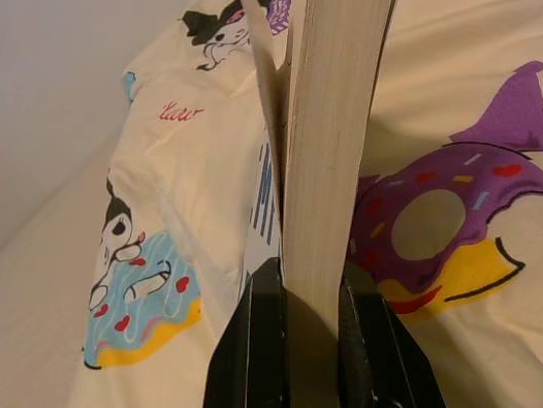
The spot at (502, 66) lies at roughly 210 millimeters from the camera.
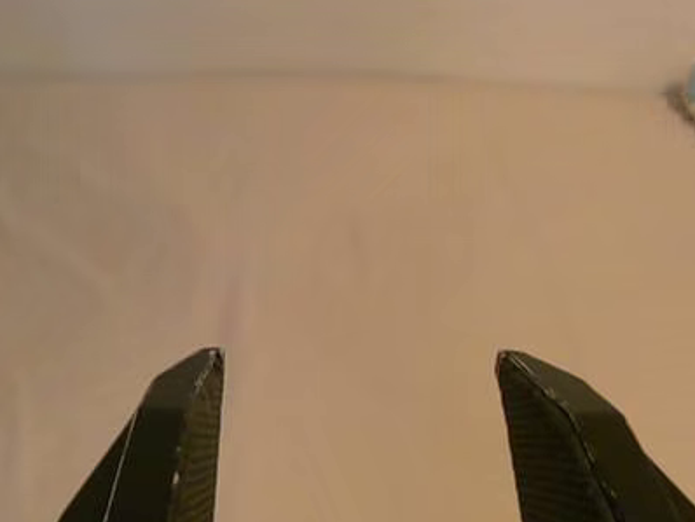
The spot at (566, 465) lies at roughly 86 millimeters from the camera.
